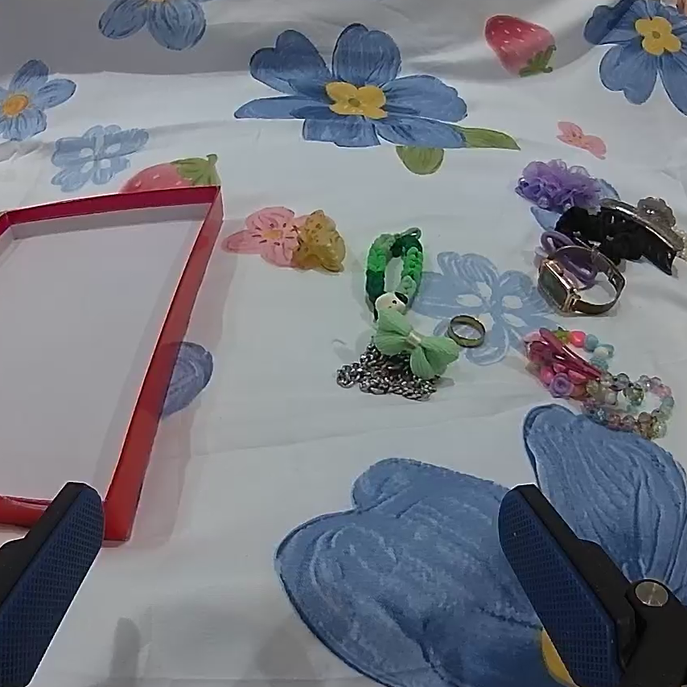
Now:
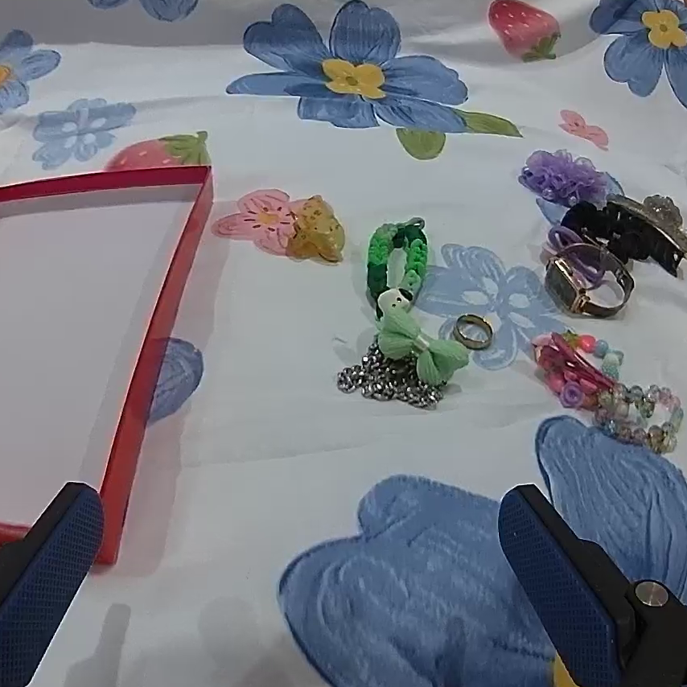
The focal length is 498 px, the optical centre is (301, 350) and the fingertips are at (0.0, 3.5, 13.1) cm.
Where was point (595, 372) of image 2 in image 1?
[584, 363]
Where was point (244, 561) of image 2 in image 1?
[246, 535]
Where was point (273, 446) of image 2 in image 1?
[275, 435]
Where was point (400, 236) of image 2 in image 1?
[397, 246]
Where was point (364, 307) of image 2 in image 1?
[363, 312]
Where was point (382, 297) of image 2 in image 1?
[379, 300]
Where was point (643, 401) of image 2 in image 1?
[630, 388]
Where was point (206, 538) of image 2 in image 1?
[211, 517]
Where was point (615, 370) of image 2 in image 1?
[605, 362]
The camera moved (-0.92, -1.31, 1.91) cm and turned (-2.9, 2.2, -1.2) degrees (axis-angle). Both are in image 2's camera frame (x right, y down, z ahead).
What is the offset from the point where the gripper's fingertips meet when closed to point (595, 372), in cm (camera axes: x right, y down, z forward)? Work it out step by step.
In image 1: (584, 363)
Lens distortion: too large to triangulate
Estimated depth ≈ 22.6 cm
Right of the camera ≈ 15.3 cm
Down from the camera ≈ 1.1 cm
Offset = (right, down, depth) − fingertips = (15.3, 1.1, 22.6) − (0.0, 3.5, 13.1) = (15.3, -2.4, 9.5) cm
Would the fingertips close on that exact spot? no
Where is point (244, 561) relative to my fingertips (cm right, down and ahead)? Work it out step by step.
In image 1: (246, 535)
Lens distortion: significant, but it mostly cancels in the depth
Corrected for the turn = (246, 535) rotated by (2.9, -2.2, 1.2) degrees = (224, 506)
Parallax in y = 506 − 561 = -55 px
Pixels from centre = 506 − 350 = 156 px
Depth = (focal length × move down − pixels from centre × move ahead) ÷ parallax = (498 × (-1.31) − 156 × 1.91) ÷ (-55) = (-652.38 − 297.96) ÷ (-55) = -950.34 ÷ (-55) = 17.3 cm
Right of the camera ≈ -2.1 cm
Down from the camera ≈ 7.9 cm
Offset = (right, down, depth) − fingertips = (-2.1, 7.9, 17.3) − (0.0, 3.5, 13.1) = (-2.1, 4.4, 4.2) cm
Would the fingertips close on that exact spot? no
